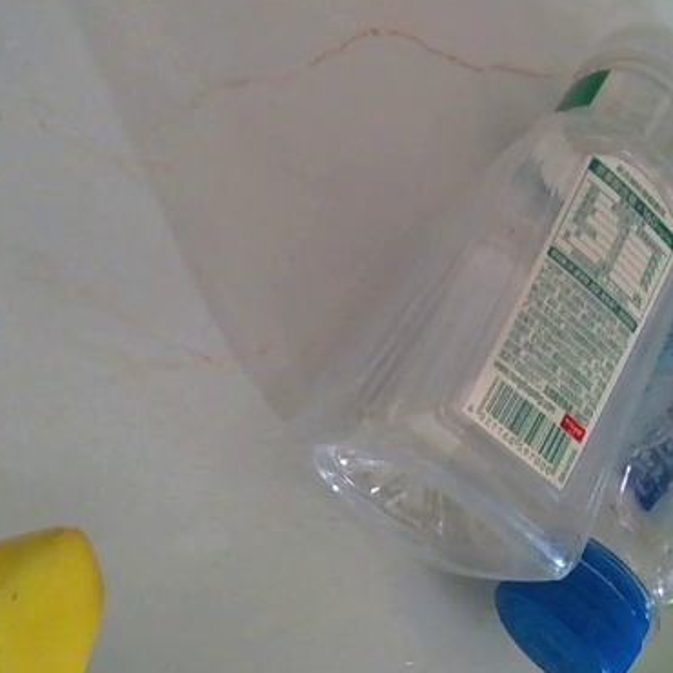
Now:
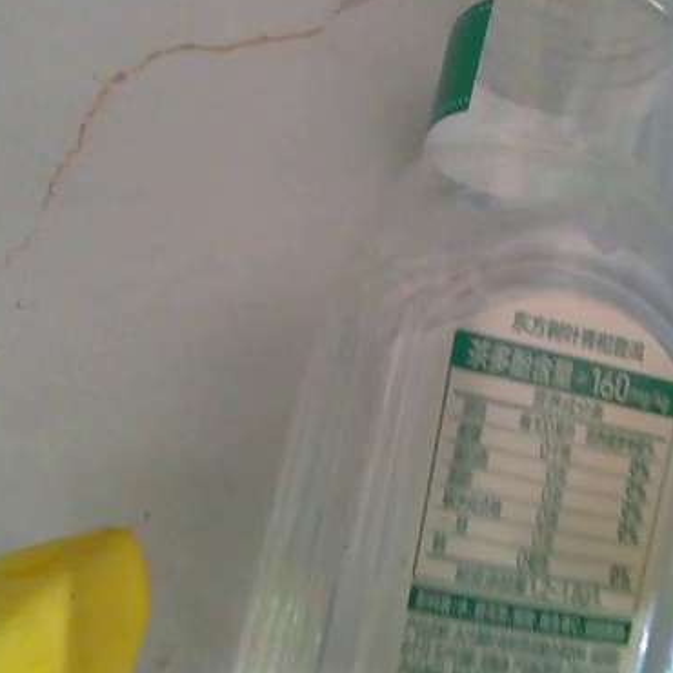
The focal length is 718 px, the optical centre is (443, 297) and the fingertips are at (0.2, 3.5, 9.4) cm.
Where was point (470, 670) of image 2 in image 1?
[567, 296]
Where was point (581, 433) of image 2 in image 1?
[634, 228]
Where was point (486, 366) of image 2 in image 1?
[602, 176]
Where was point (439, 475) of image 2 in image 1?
[573, 207]
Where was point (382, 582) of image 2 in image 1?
[539, 236]
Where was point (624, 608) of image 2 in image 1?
[636, 315]
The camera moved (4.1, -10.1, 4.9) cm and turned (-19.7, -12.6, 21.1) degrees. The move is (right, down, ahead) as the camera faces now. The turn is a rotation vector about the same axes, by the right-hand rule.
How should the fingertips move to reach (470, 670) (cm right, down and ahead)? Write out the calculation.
In image 1: (567, 296)
Lens distortion: small
With the camera's turn undone = (567, 296) rotated by (19.7, 12.6, -21.1) degrees = (693, -50)
Parallax in y = -50 − 670 = -720 px
Pixels from centre = -50 − 297 = -347 px
Depth = (focal length × move down − pixels from centre × move ahead) ÷ parallax = (718 × (-10.1) − (-347) × 4.9) ÷ (-720) = (-7251.8 − (-1700.3)) ÷ (-720) = -5551.5 ÷ (-720) = 7.7 cm
Right of the camera = (x − centre x) × depth ÷ focal length = (470 − 443) × 7.7 ÷ 718 = 0.3 cm
Down from the camera = (y − centre y) × depth ÷ focal length = (670 − 297) × 7.7 ÷ 718 = 4.0 cm
From the fingertips = (right, down, depth) − fingertips = (0.3, 4.0, 7.7) − (0.2, 3.5, 9.4) = (0.1, 0.5, -1.7) cm
Would the fingertips close on that exact spot? yes
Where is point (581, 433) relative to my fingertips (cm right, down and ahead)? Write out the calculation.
In image 1: (634, 228)
Lens distortion: small
With the camera's turn undone = (634, 228) rotated by (19.7, 12.6, -21.1) degrees = (752, -171)
Parallax in y = -171 − 433 = -604 px
Pixels from centre = -171 − 297 = -468 px
Depth = (focal length × move down − pixels from centre × move ahead) ÷ parallax = (718 × (-10.1) − (-468) × 4.9) ÷ (-604) = (-7251.8 − (-2293.2)) ÷ (-604) = -4958.6 ÷ (-604) = 8.2 cm
Right of the camera = (x − centre x) × depth ÷ focal length = (581 − 443) × 8.2 ÷ 718 = 1.6 cm
Down from the camera = (y − centre y) × depth ÷ focal length = (433 − 297) × 8.2 ÷ 718 = 1.6 cm
From the fingertips = (right, down, depth) − fingertips = (1.6, 1.6, 8.2) − (0.2, 3.5, 9.4) = (1.4, -1.9, -1.2) cm
Would the fingertips close on that exact spot? no
